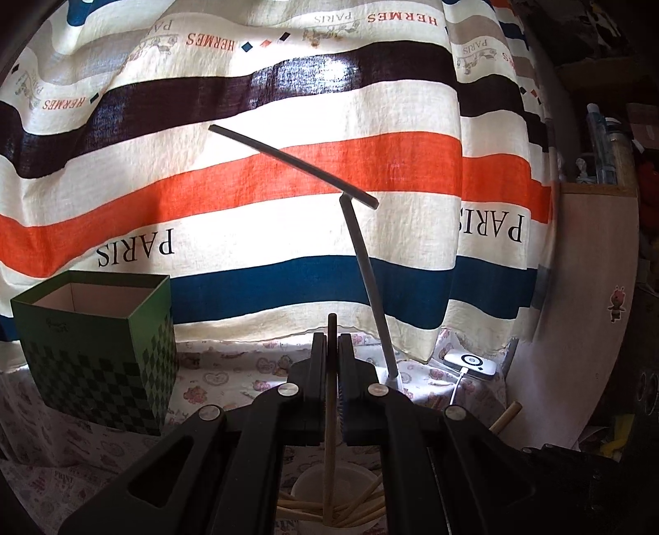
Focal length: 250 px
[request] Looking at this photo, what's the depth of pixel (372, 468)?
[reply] 12.0 inches
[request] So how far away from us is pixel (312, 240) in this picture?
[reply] 12.3 inches
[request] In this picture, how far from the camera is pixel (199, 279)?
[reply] 11.9 inches
